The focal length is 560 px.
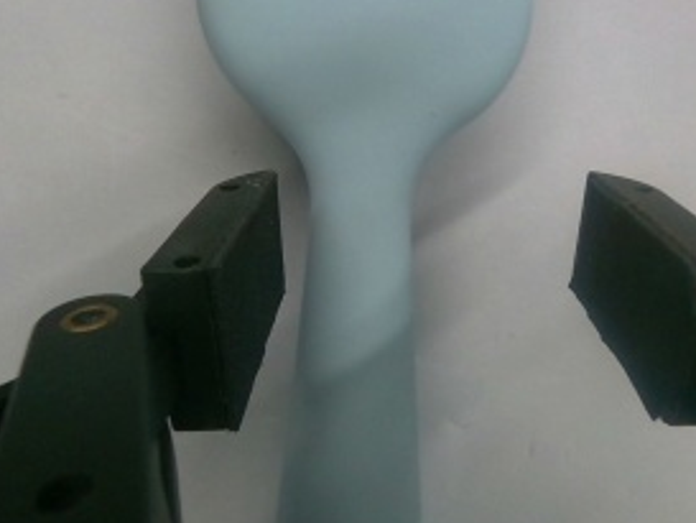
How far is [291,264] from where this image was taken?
0.131 m

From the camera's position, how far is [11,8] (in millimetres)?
149

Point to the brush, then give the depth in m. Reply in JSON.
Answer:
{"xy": [363, 258], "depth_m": 0.101}

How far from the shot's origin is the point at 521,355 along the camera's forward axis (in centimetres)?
13.4

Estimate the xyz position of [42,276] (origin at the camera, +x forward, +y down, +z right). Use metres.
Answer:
(0.136, 0.003, -0.071)

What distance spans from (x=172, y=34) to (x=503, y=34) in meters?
0.090

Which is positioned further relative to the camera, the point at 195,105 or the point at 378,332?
the point at 195,105

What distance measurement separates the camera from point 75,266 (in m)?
0.136

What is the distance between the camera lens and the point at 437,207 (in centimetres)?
14.1

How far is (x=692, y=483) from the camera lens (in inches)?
5.04

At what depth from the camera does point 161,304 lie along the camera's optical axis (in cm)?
7.6

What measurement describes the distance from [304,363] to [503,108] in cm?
9.0

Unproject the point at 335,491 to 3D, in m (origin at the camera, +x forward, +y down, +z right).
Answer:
(0.097, 0.040, -0.002)

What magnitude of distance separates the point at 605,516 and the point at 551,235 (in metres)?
0.069

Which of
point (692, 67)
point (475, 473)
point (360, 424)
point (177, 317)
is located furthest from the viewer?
point (692, 67)

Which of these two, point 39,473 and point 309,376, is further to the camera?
point 309,376

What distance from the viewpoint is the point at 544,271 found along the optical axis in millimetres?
138
